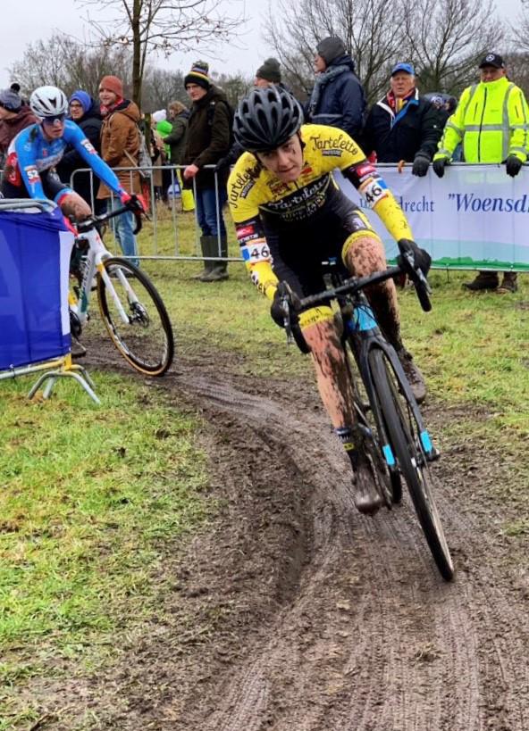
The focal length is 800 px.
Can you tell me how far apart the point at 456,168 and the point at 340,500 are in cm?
624

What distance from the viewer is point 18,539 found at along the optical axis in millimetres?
4070

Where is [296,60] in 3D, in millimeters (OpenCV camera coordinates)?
(1453, -13999, 36438)

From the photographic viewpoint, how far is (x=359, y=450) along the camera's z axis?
407cm

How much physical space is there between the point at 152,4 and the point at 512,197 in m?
11.0

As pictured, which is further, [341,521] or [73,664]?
[341,521]

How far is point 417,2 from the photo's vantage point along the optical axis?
36.2 m

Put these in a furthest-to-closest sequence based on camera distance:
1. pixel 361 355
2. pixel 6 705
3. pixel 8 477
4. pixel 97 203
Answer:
pixel 97 203, pixel 8 477, pixel 361 355, pixel 6 705

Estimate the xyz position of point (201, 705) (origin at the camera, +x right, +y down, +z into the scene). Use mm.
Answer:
(-222, 1202, 2809)

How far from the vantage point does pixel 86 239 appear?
7.05 metres

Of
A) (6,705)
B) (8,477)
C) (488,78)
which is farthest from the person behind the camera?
(488,78)

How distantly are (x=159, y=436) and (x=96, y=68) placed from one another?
30.8 metres

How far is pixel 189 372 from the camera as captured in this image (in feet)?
23.5

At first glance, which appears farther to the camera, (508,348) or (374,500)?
(508,348)

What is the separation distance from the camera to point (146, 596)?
351 cm

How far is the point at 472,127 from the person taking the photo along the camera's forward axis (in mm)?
9320

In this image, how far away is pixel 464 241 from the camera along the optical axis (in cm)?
971

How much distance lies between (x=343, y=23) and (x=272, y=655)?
3629 centimetres

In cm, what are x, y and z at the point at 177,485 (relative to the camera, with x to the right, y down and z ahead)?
(-51, 71, 470)

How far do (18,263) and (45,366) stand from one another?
32.3 inches

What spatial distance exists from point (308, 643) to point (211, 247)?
9.11 meters

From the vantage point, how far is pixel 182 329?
8.84 m
